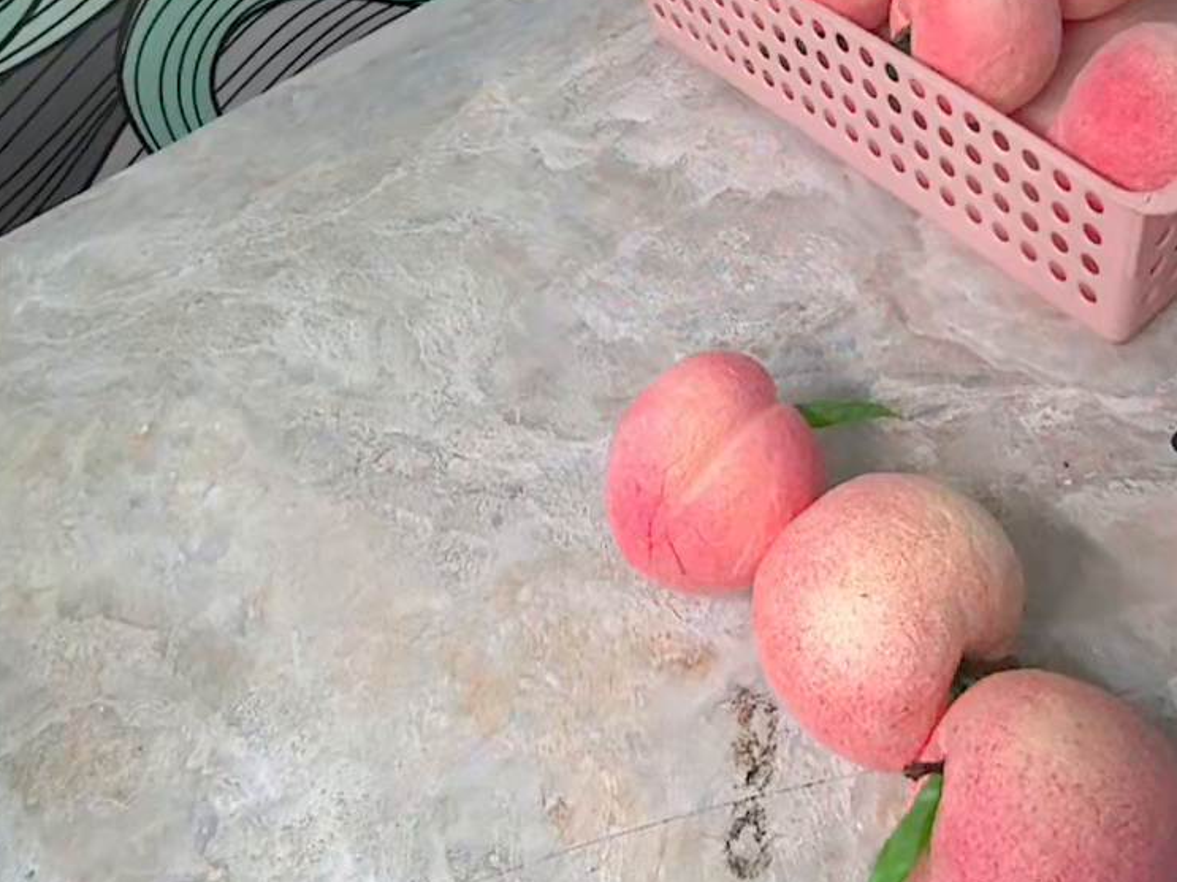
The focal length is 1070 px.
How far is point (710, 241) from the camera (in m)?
0.490
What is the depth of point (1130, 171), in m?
0.389
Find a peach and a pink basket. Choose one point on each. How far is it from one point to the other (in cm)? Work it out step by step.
Peach: at (894, 578), depth ≈ 29.4 cm
Pink basket: at (1104, 249), depth ≈ 37.9 cm
Offset across the image ≈ 12.6 cm
Depth offset = 37.9 − 29.4 = 8.5 cm
Total distance = √(offset across the image² + depth offset²) = √(12.6² + 8.5²) = 15.2 cm
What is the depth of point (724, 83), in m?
0.558
